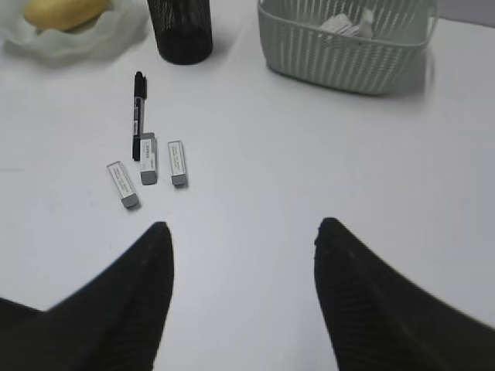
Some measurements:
Is the part of the basket at 343,54 lost if only the right half of the frame is kept? Answer: no
Which image half, left or right, should the arm drop a lid in so it is on the other side from the part of the basket at 343,54? Answer: left
